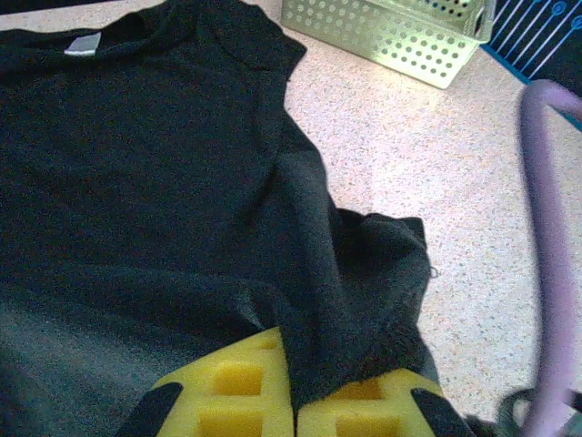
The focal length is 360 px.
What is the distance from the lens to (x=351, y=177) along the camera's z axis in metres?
0.403

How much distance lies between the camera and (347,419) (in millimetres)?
58

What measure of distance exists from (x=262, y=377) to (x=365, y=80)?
49.7 centimetres

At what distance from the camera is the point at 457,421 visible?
0.054 meters

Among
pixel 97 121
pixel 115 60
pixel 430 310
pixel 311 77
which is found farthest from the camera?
pixel 311 77

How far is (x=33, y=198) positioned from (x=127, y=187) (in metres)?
0.079

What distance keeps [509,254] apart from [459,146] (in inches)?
6.11

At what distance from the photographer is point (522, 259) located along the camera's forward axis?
1.256 feet

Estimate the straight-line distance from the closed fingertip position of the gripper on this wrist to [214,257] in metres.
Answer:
0.229

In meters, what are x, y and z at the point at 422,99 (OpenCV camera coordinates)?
(0.186, -0.167, 0.498)

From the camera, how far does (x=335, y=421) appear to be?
5.7cm

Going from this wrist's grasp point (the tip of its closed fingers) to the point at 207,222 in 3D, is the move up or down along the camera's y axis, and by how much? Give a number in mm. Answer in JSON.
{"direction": "up", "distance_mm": 30}

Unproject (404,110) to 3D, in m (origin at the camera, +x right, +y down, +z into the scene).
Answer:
(0.154, -0.146, 0.479)

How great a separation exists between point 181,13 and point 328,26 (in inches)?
7.96

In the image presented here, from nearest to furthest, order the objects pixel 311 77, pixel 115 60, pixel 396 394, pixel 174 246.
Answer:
pixel 396 394 < pixel 174 246 < pixel 115 60 < pixel 311 77

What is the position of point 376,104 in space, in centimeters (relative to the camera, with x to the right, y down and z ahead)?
(11.5, -15.3, 47.6)

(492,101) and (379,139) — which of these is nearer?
(379,139)

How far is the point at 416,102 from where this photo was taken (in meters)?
0.493

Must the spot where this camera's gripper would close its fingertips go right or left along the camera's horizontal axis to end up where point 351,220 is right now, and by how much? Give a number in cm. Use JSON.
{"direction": "right", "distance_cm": 6.0}

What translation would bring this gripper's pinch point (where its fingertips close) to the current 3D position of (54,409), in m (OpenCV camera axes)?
(-0.145, 0.081, 0.119)

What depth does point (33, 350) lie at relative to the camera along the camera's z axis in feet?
0.693

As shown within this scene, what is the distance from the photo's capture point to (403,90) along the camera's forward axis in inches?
19.72

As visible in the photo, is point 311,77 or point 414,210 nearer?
point 414,210

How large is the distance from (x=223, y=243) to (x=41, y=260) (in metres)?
0.146

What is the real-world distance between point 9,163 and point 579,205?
63.7 cm

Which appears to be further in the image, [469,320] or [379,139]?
[379,139]

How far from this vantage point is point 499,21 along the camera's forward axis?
59.3 cm
